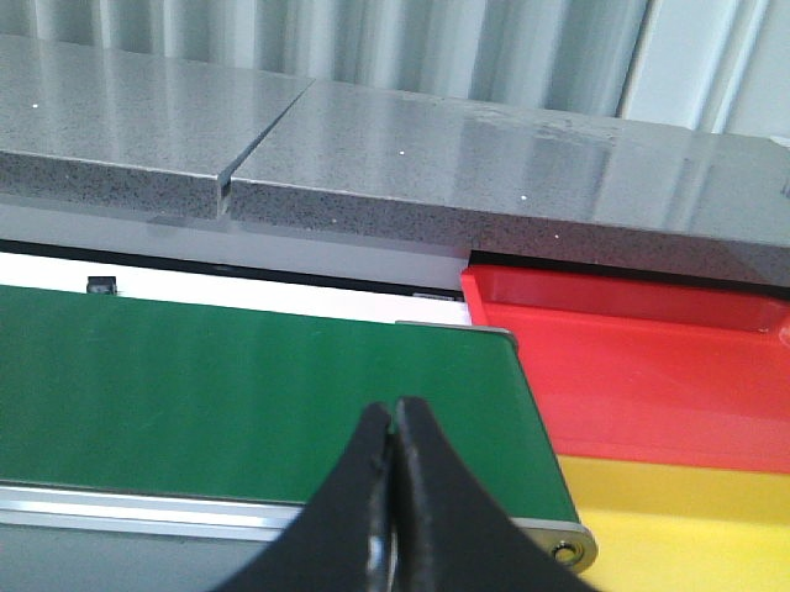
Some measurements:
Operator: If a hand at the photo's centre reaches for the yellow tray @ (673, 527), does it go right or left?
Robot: Right
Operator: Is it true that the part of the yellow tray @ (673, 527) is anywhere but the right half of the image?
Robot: No
